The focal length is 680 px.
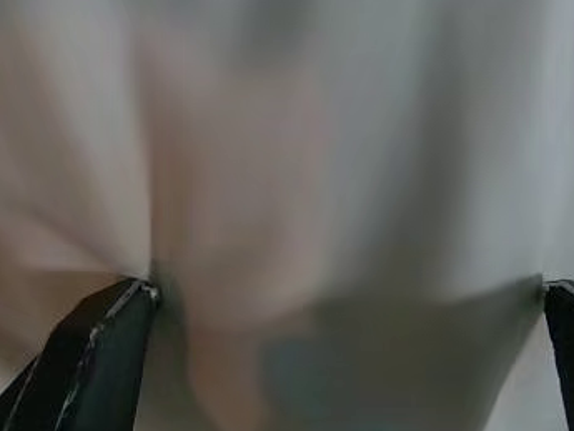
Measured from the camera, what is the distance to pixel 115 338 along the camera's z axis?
9.2 cm

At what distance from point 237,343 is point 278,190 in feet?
0.090

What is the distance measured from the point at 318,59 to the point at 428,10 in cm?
1.6

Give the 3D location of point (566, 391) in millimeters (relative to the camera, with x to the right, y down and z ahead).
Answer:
(41, 26, 98)

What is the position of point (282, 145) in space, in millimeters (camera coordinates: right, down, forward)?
(-1, -10, 97)

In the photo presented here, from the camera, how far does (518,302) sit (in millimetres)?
104

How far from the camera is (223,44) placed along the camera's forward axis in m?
0.093

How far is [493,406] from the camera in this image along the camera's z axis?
10.9cm

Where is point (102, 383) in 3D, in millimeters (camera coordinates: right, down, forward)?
(-23, 21, 85)

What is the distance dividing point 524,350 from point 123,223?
0.065 m

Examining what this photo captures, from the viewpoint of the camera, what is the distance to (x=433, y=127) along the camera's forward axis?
97 mm

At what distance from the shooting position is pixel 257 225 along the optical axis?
0.102m

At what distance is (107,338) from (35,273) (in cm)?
3.2

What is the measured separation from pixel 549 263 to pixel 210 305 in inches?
2.14

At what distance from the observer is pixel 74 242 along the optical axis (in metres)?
0.108

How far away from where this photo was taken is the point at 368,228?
0.102 meters

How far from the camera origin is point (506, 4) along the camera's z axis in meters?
0.092

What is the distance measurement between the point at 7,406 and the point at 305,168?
4.8 centimetres
